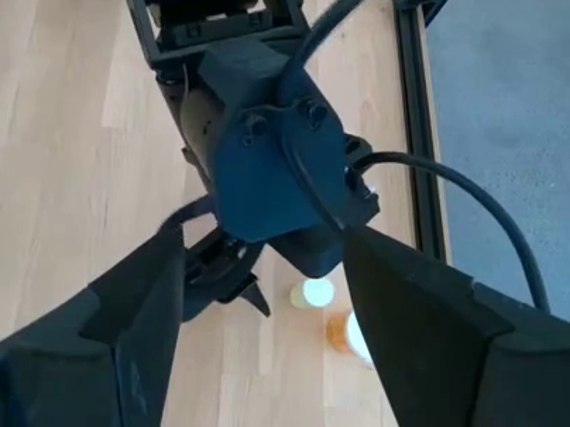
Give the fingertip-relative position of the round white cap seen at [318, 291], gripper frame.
Head 70 millimeters to the right, 173 millimeters down and 229 millimeters forward.
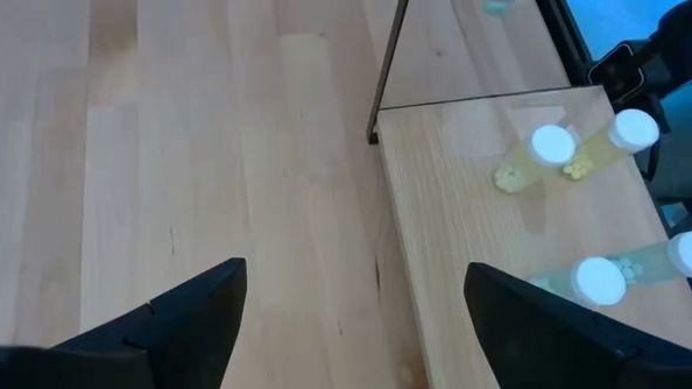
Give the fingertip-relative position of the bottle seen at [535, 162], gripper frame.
Head 123 millimeters to the right, 5 millimeters up and 136 millimeters forward.
